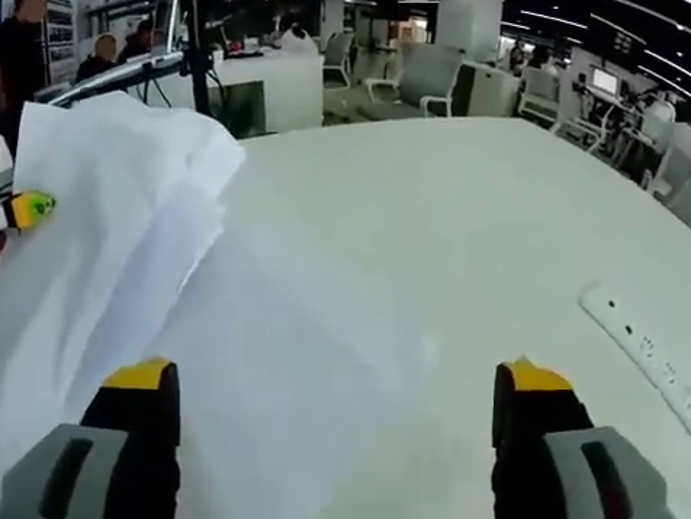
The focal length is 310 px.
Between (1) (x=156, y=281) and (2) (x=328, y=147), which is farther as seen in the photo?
(2) (x=328, y=147)

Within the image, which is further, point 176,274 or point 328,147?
point 328,147

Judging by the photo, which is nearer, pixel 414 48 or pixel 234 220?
pixel 234 220

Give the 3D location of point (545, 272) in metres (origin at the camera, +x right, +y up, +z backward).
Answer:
(0.188, -0.017, -0.245)

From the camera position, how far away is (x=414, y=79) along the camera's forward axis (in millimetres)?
1880

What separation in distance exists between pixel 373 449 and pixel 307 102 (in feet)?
6.448

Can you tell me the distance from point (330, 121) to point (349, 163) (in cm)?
178.9

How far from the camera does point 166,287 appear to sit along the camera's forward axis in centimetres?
17.1

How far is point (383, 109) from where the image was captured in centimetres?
185.8

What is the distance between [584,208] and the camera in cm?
34.8

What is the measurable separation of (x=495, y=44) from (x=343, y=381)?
24.042ft

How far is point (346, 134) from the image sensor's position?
468 mm

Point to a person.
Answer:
[16,45]

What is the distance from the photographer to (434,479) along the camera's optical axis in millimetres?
124

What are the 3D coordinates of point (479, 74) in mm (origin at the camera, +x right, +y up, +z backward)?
(1473, 1939, -2616)

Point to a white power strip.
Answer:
(655,365)

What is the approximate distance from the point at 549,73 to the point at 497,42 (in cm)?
395.4

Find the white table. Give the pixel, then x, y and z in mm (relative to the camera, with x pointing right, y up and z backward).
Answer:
(452, 227), at (105, 30, -288)

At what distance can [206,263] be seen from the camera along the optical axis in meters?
0.231

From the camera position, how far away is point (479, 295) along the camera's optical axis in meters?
0.223
